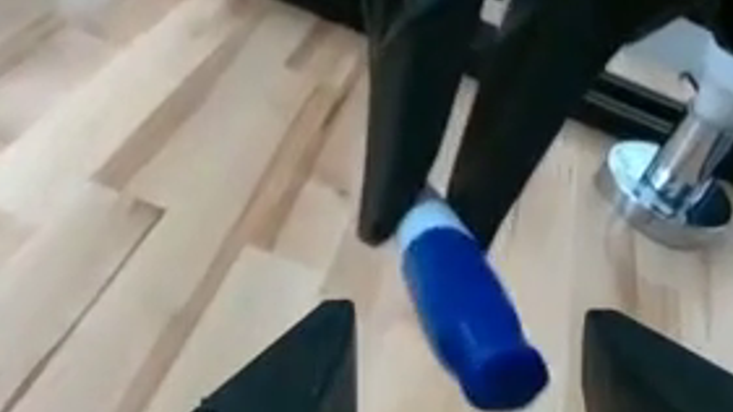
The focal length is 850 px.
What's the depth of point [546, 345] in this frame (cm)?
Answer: That's 44 cm.
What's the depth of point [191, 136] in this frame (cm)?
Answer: That's 49 cm.
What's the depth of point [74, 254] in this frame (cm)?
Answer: That's 39 cm.
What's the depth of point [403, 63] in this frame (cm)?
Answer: That's 14 cm.
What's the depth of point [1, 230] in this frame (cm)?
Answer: That's 39 cm.
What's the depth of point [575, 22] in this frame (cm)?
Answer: That's 15 cm.
